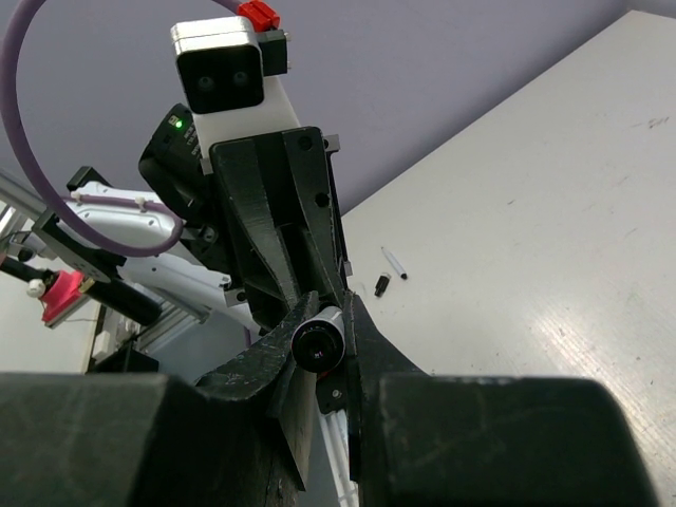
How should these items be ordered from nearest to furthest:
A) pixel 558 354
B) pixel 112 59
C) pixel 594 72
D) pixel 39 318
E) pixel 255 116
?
pixel 255 116, pixel 558 354, pixel 112 59, pixel 594 72, pixel 39 318

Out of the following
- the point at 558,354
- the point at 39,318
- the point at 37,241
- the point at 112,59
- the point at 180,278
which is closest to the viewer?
the point at 558,354

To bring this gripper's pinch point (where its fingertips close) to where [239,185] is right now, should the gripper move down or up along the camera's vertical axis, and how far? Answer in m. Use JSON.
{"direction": "up", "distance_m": 0.052}

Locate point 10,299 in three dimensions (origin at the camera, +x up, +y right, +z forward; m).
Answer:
(-0.284, -1.995, 2.430)

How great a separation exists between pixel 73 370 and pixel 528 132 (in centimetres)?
285.4

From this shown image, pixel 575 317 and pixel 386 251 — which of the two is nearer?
pixel 575 317

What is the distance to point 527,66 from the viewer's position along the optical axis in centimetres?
76.4

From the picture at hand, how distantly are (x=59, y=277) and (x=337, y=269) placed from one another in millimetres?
1383

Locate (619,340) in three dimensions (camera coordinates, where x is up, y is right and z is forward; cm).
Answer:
(-9.6, 29.4, 44.0)

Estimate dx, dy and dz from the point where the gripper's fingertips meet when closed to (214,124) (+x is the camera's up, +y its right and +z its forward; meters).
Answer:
(0.089, -0.067, 0.080)

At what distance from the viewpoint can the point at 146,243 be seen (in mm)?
404

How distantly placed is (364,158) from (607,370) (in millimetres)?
528

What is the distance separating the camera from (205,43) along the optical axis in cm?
19.7

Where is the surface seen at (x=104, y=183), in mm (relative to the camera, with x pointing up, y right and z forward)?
(81, -287, 487)

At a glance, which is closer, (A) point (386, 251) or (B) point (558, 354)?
(B) point (558, 354)

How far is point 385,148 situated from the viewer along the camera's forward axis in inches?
31.13

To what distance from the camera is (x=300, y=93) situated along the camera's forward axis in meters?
0.685

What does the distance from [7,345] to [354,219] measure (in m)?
2.459

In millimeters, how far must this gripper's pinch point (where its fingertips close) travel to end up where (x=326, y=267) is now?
50

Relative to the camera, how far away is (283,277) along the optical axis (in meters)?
0.192

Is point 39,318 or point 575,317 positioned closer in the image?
point 575,317

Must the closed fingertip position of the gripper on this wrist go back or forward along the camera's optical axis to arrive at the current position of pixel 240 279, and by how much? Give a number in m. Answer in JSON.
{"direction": "forward", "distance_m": 0.095}

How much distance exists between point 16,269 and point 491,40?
4.451 ft

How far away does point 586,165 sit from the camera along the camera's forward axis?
58.9 cm

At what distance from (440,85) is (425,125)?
76mm

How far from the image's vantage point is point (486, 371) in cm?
50.0

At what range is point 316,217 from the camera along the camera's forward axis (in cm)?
21.1
